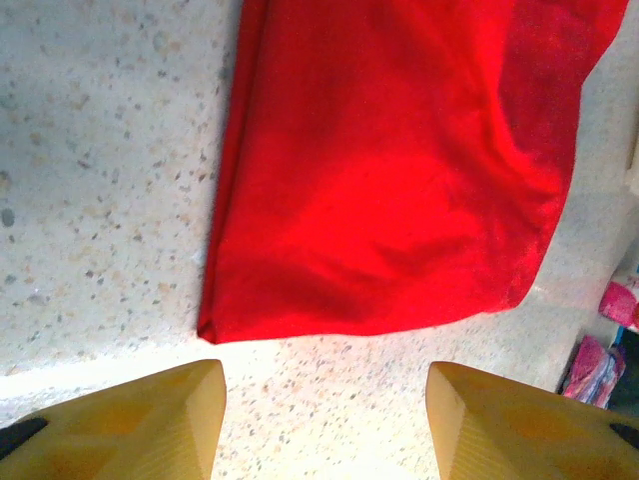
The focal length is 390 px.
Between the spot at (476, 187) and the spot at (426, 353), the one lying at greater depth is the spot at (426, 353).
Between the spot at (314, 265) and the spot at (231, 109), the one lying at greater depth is the spot at (314, 265).
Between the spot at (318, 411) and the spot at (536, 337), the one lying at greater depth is the spot at (536, 337).
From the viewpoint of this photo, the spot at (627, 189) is 441mm away.
